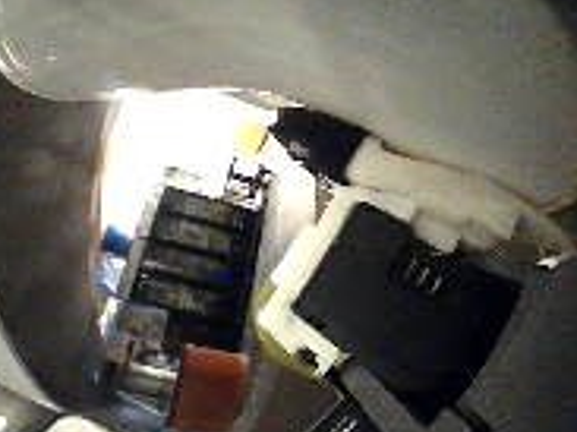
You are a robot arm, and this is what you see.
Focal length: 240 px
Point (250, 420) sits 201 cm from the camera.
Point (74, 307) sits 194 cm from the camera.
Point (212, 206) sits 361 cm from the camera.
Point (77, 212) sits 179 cm from the camera.
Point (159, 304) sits 294 cm from the camera.
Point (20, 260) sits 105 cm from the camera.
